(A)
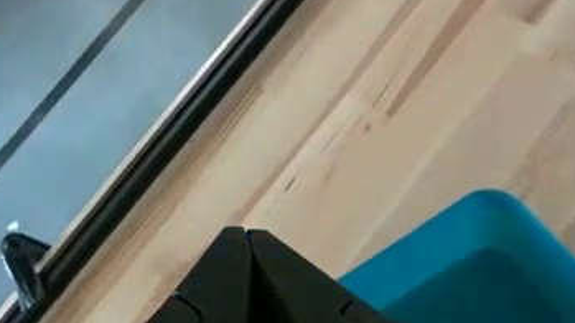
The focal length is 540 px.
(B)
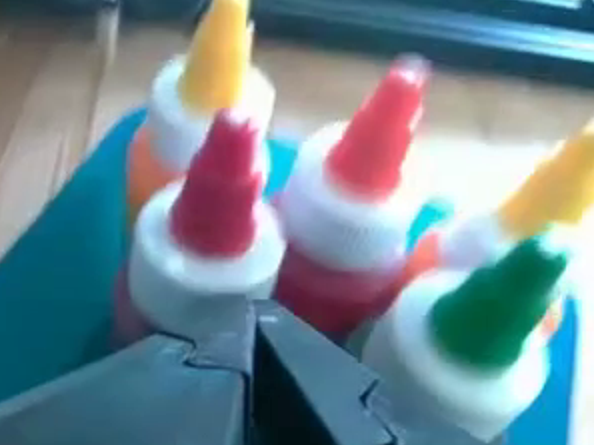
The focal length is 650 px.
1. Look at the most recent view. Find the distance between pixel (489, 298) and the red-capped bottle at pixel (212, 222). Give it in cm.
roughly 4.6cm
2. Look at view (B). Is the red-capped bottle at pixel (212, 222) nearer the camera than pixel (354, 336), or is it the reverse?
It's the red-capped bottle at pixel (212, 222).
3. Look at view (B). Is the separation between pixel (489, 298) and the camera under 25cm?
Yes
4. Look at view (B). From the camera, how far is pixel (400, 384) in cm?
Its depth is about 11.5cm.
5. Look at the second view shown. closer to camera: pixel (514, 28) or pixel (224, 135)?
Pixel (224, 135) is in front.
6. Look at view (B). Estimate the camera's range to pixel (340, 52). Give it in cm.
It's about 34.3cm away.
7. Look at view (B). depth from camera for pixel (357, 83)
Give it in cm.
Maybe 33.0cm.
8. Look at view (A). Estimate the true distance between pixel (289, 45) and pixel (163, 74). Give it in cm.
I get 138.2cm.
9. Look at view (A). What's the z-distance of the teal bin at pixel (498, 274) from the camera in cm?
It's roughly 35.5cm from the lens.
